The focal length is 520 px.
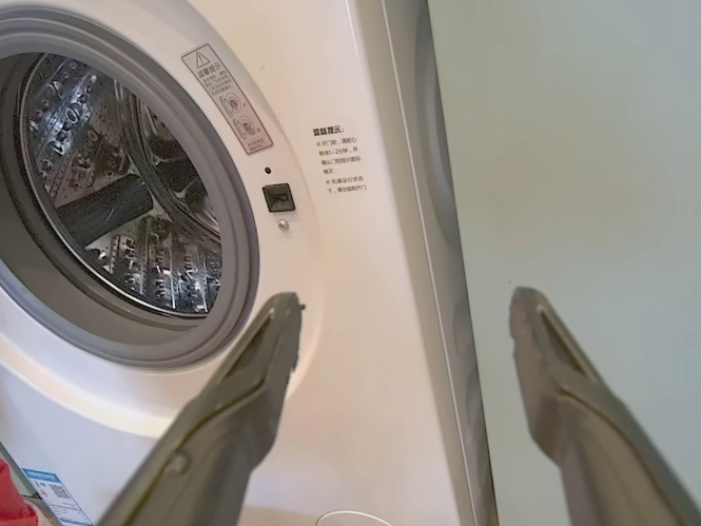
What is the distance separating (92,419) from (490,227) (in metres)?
0.508

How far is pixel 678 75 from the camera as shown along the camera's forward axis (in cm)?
27.0

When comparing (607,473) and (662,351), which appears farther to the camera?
(662,351)

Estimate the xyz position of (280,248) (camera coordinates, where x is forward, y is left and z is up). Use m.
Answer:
(0.432, 0.056, 0.012)

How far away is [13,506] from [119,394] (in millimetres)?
294

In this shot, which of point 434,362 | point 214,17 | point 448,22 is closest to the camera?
point 448,22

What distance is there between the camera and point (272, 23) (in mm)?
321

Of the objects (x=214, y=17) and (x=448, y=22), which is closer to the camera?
(x=448, y=22)

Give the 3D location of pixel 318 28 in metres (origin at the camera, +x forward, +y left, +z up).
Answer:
(0.313, 0.020, 0.145)

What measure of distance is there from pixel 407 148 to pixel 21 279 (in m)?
0.450

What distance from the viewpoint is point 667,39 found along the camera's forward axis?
0.862 feet

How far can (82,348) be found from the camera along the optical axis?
0.587 meters

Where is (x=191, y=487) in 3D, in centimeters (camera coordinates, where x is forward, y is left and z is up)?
(6.8, 2.0, -2.8)

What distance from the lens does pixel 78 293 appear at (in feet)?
1.980

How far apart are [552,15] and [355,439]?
15.45 inches

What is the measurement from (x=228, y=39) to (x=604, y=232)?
280mm

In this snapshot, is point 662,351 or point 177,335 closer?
point 662,351

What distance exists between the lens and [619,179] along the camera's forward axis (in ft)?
1.013

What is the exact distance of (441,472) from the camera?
483 millimetres

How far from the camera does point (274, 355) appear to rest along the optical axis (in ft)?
0.289

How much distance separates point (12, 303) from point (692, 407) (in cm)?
65.9

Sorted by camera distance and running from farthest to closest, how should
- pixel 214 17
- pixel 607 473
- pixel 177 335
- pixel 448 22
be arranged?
pixel 177 335
pixel 214 17
pixel 448 22
pixel 607 473

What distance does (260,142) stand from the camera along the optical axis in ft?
1.269
